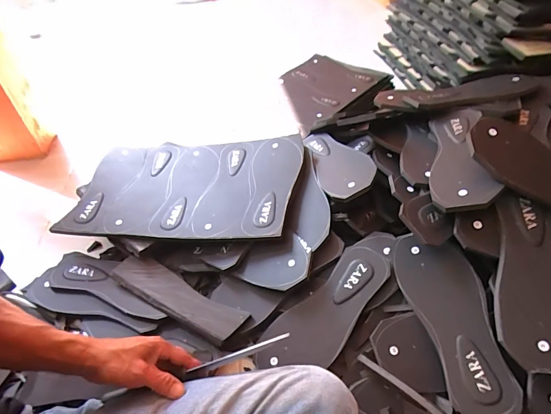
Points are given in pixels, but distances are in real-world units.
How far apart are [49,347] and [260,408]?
0.236 meters

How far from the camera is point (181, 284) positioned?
0.589m

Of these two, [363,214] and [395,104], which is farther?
[395,104]

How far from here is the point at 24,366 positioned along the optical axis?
0.374m

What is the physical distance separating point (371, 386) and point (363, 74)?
82.7 centimetres

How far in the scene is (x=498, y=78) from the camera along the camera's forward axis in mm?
697

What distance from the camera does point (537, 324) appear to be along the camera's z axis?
16.41 inches

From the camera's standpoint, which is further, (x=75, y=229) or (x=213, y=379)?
(x=75, y=229)

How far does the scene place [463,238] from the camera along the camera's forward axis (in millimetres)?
495

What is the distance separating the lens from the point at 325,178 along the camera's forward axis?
2.194 feet

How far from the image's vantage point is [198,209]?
0.644 metres

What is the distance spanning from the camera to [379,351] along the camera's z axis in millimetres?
482

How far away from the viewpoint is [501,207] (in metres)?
0.484

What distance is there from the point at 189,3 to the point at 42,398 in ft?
6.109

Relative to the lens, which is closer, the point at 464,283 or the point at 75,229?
the point at 464,283

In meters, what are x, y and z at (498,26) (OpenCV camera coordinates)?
(0.507, -0.411, 0.798)

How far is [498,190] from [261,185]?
1.249ft

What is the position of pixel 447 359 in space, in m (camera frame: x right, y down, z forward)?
(0.226, 0.201, 0.461)

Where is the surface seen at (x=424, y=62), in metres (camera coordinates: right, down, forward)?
(0.455, -0.443, 1.073)

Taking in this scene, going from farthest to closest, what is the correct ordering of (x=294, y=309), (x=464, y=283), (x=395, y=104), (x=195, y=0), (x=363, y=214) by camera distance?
1. (x=195, y=0)
2. (x=395, y=104)
3. (x=363, y=214)
4. (x=294, y=309)
5. (x=464, y=283)

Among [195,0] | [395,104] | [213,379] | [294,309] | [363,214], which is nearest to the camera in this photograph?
[213,379]

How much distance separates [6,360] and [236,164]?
47.0 cm

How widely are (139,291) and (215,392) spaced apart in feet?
0.856
